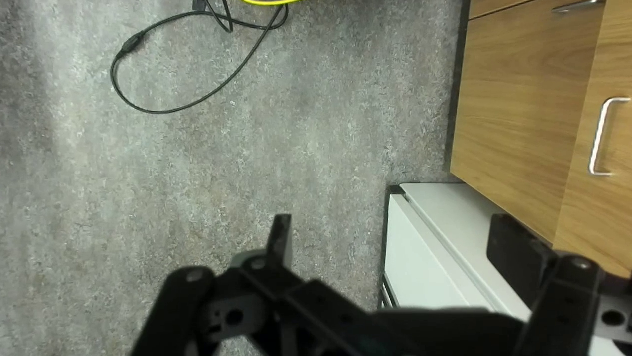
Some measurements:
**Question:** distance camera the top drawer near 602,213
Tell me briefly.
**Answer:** Around 0.51 m.

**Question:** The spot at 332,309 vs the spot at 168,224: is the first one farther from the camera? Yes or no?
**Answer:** no

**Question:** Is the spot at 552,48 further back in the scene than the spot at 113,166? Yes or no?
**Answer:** no

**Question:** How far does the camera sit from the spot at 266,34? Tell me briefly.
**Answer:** Roughly 1.19 m from the viewpoint.

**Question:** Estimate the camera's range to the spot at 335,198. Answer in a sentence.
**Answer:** I'd estimate 1.36 m.

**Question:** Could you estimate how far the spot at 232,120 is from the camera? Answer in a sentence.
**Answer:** I'd say 1.27 m.

